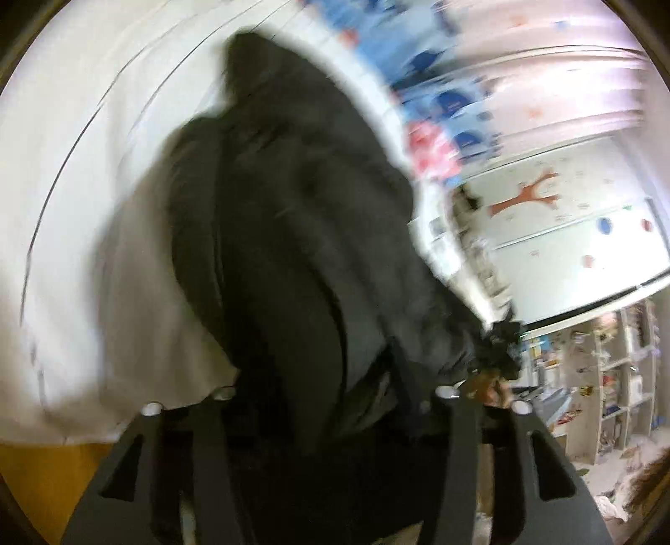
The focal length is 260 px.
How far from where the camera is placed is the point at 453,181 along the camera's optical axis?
45.67 inches

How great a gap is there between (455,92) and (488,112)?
34.8 centimetres

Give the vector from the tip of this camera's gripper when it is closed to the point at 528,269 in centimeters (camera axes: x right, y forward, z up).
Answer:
(130.3, 127.3, 11.4)

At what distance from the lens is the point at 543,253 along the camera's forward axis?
133.9cm

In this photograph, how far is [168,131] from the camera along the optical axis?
142mm

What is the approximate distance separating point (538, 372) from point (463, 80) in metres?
1.83

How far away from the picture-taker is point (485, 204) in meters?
1.65

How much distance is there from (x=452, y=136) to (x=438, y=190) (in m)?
0.47

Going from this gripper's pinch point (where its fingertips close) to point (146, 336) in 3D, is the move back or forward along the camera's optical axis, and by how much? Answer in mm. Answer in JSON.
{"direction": "back", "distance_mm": 25}

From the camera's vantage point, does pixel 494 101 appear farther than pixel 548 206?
No

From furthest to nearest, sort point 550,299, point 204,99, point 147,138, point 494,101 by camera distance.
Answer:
point 550,299 → point 494,101 → point 204,99 → point 147,138

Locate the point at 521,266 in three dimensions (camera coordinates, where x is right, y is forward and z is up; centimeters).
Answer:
(126.5, 144.2, 10.5)

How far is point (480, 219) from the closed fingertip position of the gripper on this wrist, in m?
1.94

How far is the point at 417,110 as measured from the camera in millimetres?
964

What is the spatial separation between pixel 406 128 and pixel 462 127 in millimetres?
560

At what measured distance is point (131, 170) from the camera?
11.2 centimetres

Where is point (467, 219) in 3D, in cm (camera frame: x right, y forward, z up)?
(65.1, 114.2, 30.7)

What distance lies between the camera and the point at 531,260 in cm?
139.8

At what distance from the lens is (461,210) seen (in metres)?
1.17

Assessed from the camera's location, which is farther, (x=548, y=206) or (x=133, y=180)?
(x=548, y=206)

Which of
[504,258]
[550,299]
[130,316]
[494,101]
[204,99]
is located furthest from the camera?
[504,258]

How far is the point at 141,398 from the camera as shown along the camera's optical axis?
0.09m

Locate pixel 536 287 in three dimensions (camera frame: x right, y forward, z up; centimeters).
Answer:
(133.6, 134.6, -4.0)

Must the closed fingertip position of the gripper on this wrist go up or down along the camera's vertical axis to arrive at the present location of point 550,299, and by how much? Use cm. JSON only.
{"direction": "down", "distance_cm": 8.7}

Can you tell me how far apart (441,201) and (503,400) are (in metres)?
0.97

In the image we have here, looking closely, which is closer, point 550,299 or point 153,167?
point 153,167

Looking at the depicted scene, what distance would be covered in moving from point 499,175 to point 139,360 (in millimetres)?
2195
